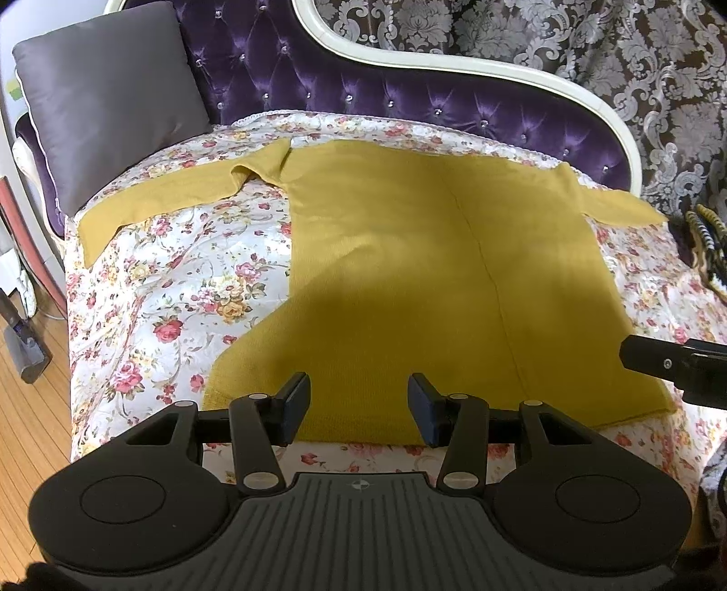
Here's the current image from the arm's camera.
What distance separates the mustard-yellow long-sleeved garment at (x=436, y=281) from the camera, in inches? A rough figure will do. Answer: 11
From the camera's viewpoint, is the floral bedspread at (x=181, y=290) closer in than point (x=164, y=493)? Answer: no
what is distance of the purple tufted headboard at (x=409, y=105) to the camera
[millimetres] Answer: 599
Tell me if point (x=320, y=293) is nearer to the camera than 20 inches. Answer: yes
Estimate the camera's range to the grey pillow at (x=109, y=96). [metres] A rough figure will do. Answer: 0.36
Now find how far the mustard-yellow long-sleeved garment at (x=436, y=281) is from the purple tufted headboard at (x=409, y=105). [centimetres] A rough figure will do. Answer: 49
